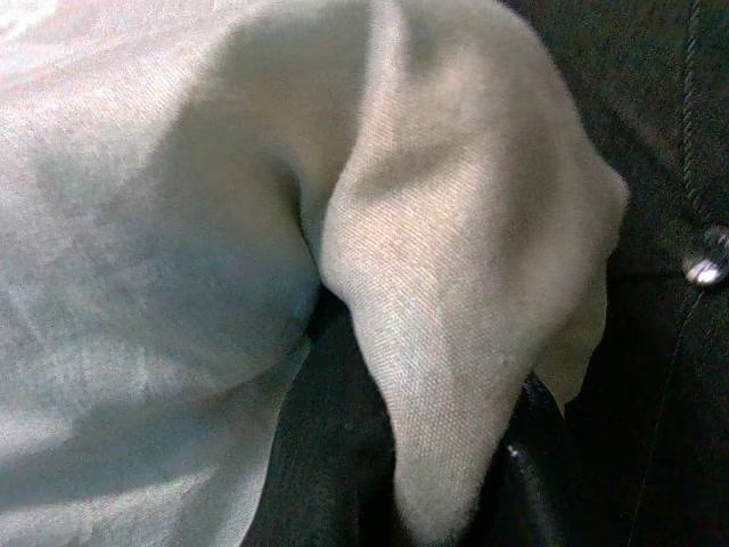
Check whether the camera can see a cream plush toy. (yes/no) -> No
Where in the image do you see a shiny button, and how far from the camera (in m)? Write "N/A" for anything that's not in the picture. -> x=706, y=270, 0.137 metres
